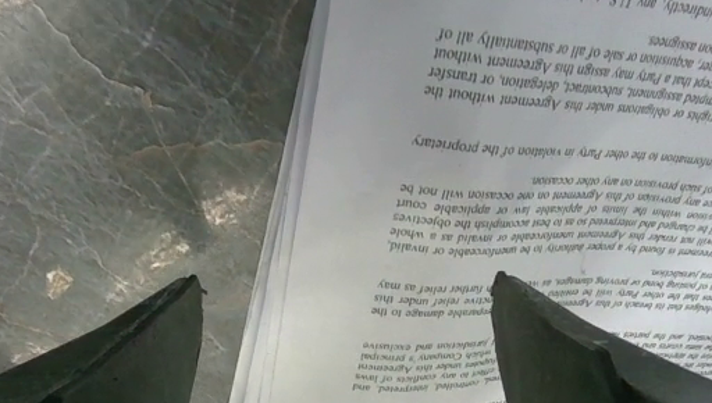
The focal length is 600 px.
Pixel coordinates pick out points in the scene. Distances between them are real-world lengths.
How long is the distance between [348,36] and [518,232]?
75mm

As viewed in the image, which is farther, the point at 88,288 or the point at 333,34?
the point at 88,288

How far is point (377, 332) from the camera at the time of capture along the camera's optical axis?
178mm

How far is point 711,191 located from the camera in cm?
17.3

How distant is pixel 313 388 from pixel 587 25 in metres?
0.128

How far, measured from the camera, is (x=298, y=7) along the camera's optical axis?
0.423 ft

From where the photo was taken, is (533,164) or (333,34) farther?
(533,164)

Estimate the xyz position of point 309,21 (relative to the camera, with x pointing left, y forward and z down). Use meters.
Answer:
(0.010, 0.131, -0.039)

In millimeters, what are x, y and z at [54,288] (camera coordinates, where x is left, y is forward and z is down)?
(78, 155, 23)

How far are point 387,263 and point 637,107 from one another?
0.077 m

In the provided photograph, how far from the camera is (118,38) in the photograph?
12.6 cm

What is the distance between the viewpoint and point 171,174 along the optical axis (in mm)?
144

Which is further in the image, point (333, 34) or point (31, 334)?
point (31, 334)

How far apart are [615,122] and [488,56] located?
0.135 ft

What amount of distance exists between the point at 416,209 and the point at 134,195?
0.071 meters

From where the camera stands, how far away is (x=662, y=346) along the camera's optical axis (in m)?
0.206

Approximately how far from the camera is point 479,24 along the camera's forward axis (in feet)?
0.449

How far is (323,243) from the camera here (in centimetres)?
15.9

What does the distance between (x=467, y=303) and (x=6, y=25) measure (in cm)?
13.6

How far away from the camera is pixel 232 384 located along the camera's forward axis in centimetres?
18.2

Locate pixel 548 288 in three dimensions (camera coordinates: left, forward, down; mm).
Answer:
(-59, 182, 26)
